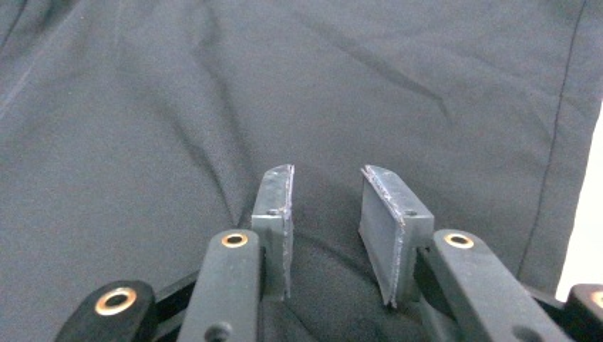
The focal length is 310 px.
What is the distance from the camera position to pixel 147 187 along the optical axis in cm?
13.8

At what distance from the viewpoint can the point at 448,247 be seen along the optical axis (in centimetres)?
6.7

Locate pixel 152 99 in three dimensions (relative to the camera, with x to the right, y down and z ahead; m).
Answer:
(-0.076, -0.037, 0.158)

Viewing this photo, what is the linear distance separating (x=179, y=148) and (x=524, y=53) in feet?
0.581

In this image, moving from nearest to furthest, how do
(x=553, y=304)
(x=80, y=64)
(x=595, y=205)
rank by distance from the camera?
(x=553, y=304)
(x=595, y=205)
(x=80, y=64)

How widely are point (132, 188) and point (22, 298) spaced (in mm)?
57

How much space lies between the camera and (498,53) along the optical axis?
156 millimetres

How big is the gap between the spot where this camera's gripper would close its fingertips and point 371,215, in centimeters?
2.4

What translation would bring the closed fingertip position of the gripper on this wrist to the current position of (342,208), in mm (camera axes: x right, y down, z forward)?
(7, 8, 8)

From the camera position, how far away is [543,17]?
163mm

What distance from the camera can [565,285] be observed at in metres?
0.112

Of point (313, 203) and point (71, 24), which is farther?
point (71, 24)

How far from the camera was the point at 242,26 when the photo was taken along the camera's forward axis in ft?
0.573

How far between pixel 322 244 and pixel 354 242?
0.011 m

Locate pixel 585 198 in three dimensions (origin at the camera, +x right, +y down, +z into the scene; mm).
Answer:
(114, 11, 124)

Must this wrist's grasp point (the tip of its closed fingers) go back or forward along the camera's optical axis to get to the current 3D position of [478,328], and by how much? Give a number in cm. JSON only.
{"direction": "back", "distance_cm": 6.3}

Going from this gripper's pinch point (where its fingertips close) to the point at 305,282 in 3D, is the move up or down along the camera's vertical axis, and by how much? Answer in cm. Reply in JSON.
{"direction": "down", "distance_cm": 3.0}

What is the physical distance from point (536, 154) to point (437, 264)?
10.3cm

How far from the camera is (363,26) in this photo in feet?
0.557

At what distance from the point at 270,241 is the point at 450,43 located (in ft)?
0.482

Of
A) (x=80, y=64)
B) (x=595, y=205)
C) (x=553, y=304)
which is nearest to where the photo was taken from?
(x=553, y=304)

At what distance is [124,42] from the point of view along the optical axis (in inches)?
6.92

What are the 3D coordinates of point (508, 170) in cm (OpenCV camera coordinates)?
(8.9, 0.0, 13.2)

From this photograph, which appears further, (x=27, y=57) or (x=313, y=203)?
(x=27, y=57)

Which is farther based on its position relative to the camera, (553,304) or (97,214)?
(97,214)

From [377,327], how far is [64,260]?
0.126 m

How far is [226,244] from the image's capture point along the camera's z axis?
0.069 metres
